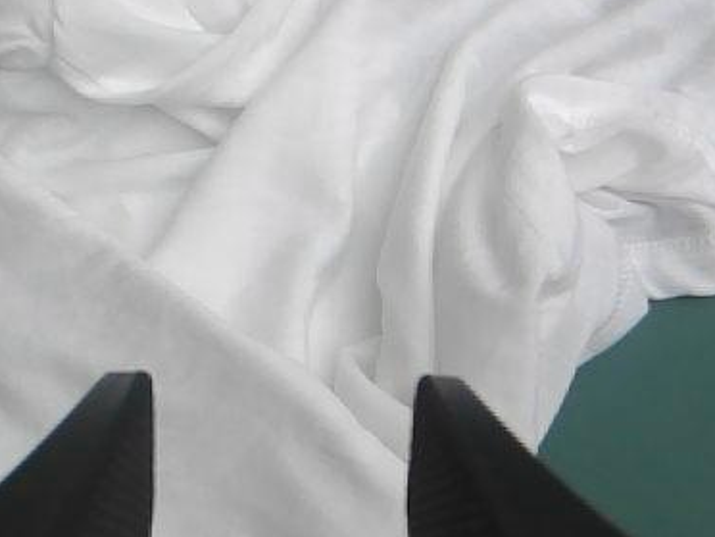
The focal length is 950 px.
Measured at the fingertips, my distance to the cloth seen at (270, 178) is 0.194 metres.
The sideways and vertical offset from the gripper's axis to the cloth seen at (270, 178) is 0.002 metres to the left and 0.033 metres down.
